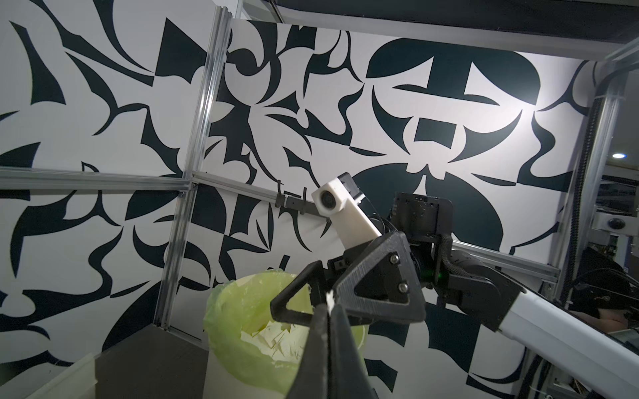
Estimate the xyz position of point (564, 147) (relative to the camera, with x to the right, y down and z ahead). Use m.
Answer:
(0.568, -0.100, 0.529)

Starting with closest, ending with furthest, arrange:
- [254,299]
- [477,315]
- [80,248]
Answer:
[477,315], [254,299], [80,248]

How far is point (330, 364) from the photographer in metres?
0.072

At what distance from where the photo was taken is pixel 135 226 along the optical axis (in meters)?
0.599

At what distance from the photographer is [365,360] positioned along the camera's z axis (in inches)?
24.36

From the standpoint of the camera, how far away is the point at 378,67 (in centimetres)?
61.4

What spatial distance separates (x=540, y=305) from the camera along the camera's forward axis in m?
0.254

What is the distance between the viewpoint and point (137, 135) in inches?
21.38

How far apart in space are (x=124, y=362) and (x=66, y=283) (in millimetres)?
231

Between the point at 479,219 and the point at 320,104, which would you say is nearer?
the point at 479,219

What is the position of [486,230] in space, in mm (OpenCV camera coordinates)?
(402, 92, 560)

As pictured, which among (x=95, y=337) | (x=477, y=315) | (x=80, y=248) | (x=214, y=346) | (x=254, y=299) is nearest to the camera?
(x=477, y=315)

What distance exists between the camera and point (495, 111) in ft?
1.827

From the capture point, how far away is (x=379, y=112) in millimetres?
613

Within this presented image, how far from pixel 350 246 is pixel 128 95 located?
0.601 m

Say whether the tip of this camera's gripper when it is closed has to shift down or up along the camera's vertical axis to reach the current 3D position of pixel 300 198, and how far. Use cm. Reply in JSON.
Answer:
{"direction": "up", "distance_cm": 3.3}

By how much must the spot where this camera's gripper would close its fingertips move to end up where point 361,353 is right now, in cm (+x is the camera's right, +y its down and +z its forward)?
(5.8, 19.8, 27.1)

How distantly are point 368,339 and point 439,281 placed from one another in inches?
18.15

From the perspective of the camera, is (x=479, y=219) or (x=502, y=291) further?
(x=479, y=219)

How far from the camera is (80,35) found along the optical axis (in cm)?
40.5

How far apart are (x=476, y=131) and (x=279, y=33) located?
61.2 cm

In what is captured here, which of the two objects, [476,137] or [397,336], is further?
[397,336]

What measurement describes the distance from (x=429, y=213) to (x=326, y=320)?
0.231m

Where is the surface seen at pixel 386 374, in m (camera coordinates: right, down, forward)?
(0.166, 0.466, 0.607)

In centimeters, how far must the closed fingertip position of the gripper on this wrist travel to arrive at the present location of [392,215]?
21.0

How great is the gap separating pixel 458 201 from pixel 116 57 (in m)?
0.835

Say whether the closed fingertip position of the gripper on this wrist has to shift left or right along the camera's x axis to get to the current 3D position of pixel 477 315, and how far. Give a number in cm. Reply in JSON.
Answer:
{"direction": "right", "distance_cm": 17.1}
